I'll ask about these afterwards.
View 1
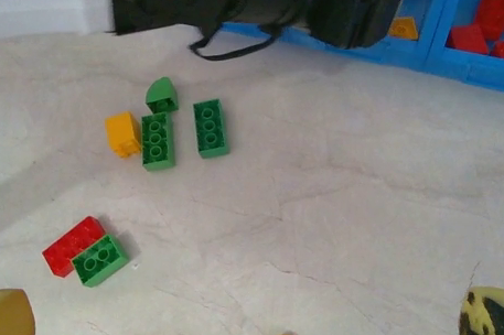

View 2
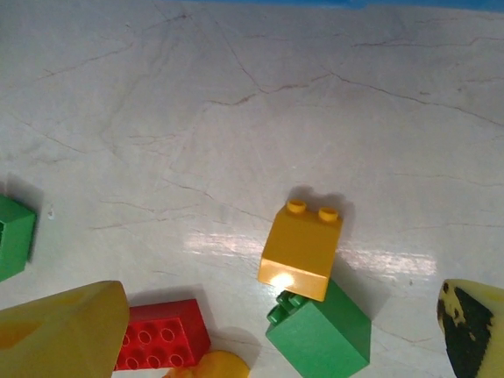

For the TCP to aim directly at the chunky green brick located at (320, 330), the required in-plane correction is 18 mm right and 61 mm down.
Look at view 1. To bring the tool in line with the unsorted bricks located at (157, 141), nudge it left.
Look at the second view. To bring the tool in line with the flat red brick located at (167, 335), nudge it left.
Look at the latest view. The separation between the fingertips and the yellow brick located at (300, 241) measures 68 mm.
